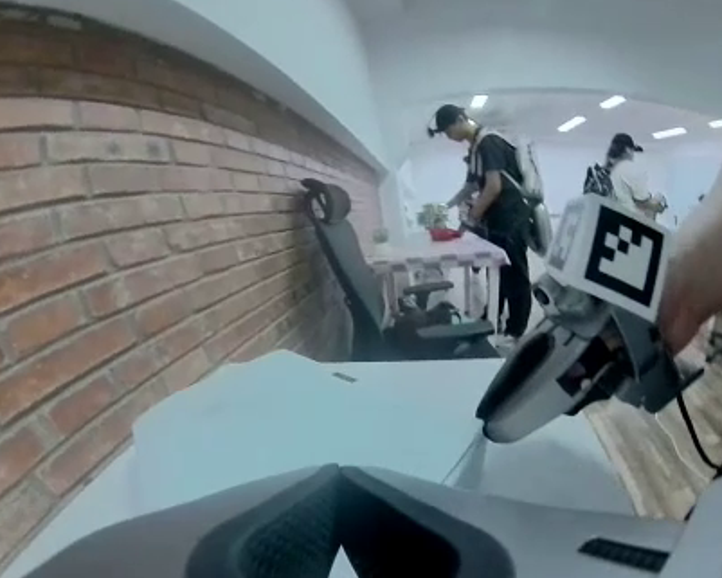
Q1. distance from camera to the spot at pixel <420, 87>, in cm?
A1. about 236.2 cm

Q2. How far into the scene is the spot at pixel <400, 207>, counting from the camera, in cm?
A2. about 269.0 cm

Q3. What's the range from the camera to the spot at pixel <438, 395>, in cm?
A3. about 33.2 cm

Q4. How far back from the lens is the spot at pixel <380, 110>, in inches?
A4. about 97.5 in

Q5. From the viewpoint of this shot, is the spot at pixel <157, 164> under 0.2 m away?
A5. no

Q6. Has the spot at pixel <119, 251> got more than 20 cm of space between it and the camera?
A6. yes

